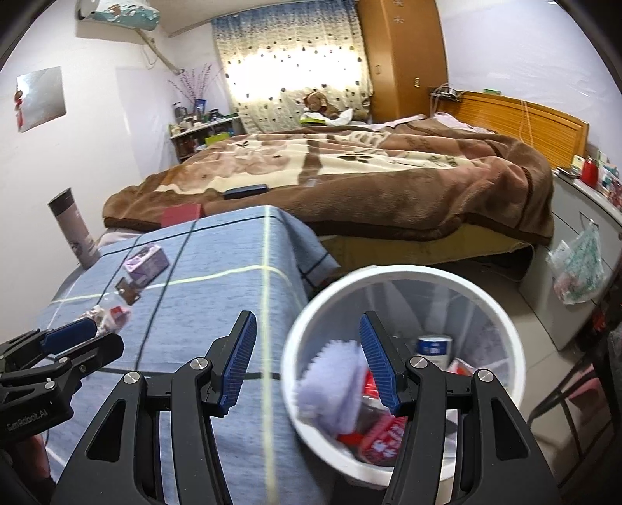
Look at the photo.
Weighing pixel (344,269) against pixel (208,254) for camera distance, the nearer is pixel (208,254).
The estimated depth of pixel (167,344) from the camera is 22.9 cm.
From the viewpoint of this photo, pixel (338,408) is 17.7 cm away.
